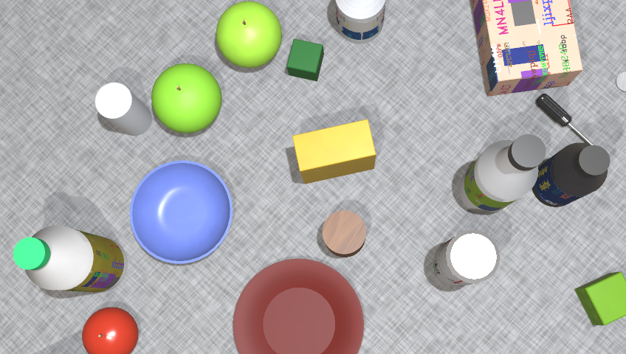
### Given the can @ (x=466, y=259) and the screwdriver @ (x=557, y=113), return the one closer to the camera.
can

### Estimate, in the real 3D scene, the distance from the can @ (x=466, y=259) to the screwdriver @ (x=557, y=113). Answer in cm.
24.7

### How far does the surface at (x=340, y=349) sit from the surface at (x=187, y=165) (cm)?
27.5

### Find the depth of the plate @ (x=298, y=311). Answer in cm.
89.3

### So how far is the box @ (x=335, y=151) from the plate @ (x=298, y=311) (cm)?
19.6

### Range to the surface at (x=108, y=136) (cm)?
94.3

